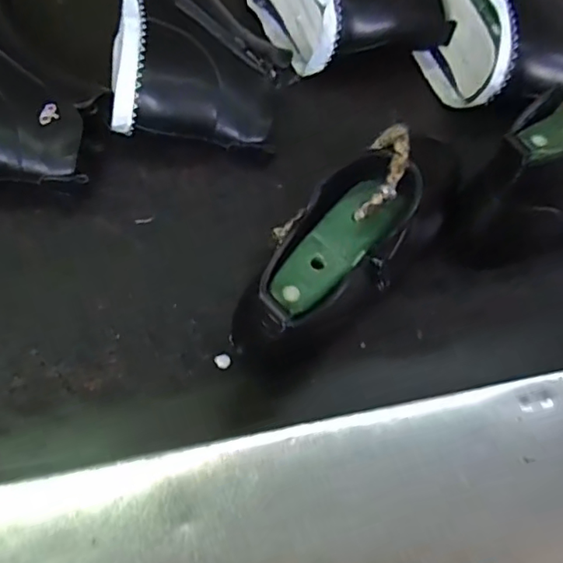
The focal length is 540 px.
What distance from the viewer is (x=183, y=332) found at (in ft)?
1.381

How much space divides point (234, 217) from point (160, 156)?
9.9 centimetres

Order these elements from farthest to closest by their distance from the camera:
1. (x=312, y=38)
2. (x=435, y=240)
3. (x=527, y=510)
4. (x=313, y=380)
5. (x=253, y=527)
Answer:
1. (x=312, y=38)
2. (x=435, y=240)
3. (x=313, y=380)
4. (x=527, y=510)
5. (x=253, y=527)

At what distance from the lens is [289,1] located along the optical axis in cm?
58.0

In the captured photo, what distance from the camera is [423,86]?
61.5cm

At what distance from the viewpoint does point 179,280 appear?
44.6 cm

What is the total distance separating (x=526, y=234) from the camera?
0.482m

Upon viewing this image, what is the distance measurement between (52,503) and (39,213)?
0.261m

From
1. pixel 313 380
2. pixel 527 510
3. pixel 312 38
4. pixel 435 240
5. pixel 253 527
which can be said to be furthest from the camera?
pixel 312 38

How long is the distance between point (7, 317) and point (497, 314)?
1.301 ft

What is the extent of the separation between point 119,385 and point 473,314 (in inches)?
11.41

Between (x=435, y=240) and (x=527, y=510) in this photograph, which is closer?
(x=527, y=510)

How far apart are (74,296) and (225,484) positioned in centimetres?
20.1

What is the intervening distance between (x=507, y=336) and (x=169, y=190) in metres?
0.311

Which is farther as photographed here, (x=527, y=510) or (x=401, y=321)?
(x=401, y=321)

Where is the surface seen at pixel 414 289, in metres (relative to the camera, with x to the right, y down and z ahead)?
(0.100, 0.011, 0.461)

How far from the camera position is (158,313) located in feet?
1.393

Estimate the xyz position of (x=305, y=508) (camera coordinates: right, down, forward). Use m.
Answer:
(0.015, 0.141, 0.325)

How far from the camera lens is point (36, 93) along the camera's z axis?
441 mm

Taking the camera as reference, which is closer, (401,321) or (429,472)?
(429,472)

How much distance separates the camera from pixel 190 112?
0.488 metres

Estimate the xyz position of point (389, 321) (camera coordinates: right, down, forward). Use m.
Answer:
(0.081, 0.035, 0.451)

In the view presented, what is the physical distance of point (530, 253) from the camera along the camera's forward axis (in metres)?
0.494
